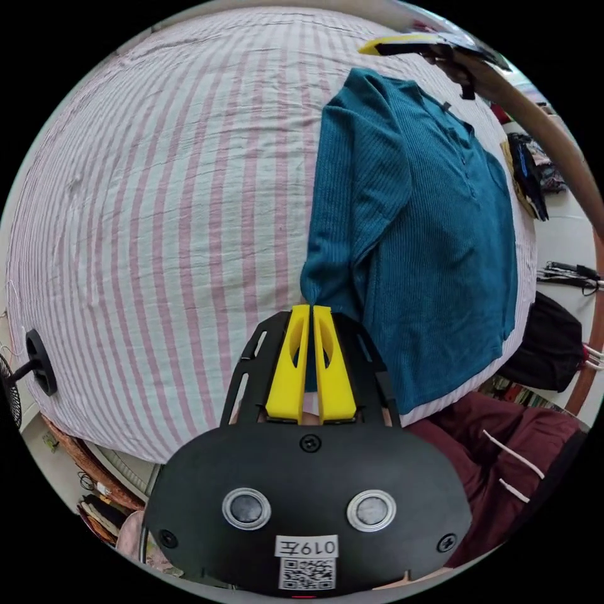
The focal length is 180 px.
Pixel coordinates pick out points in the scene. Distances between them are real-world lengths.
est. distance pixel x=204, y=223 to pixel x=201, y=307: 8.4 cm
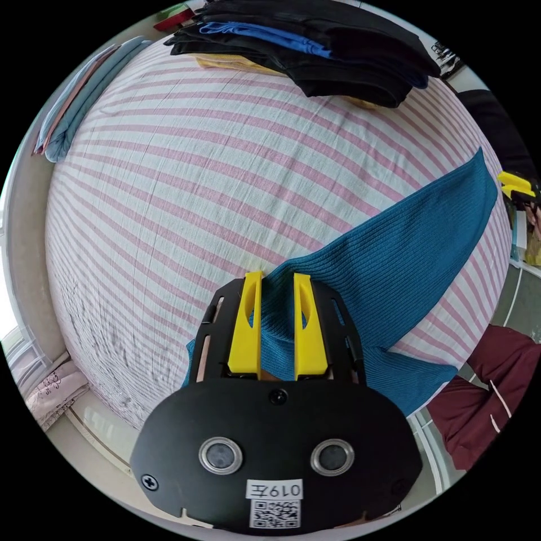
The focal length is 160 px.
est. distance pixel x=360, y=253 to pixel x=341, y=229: 4.2 cm
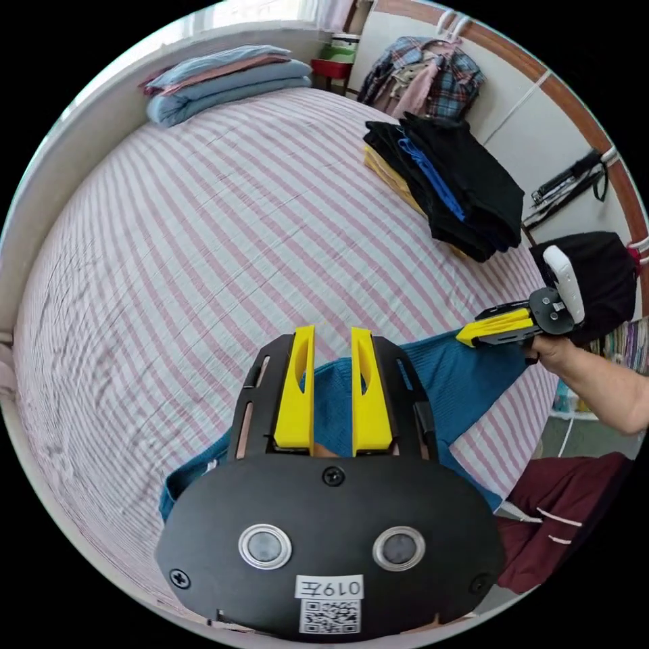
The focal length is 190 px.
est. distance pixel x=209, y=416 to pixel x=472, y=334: 46.3 cm
